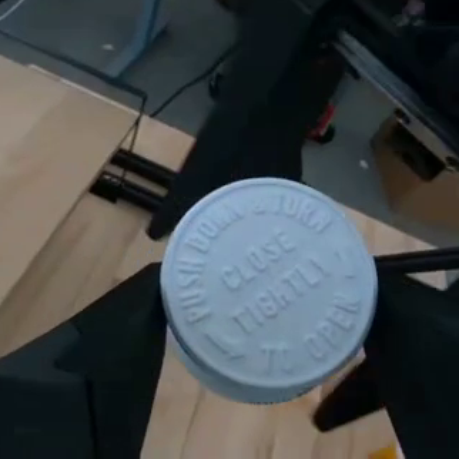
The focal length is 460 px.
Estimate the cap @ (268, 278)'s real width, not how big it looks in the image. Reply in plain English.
Probably around 1.7 inches.

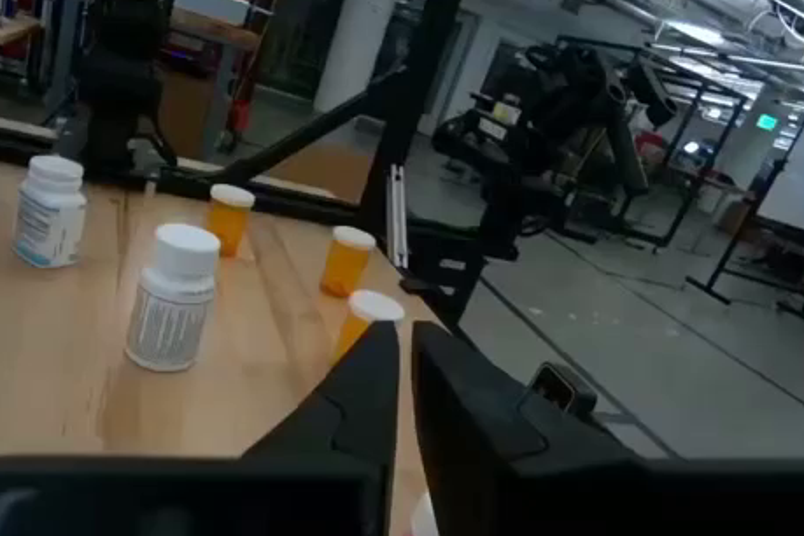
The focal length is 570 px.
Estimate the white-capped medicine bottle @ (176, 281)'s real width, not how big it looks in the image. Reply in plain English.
Probably around 1.8 inches.

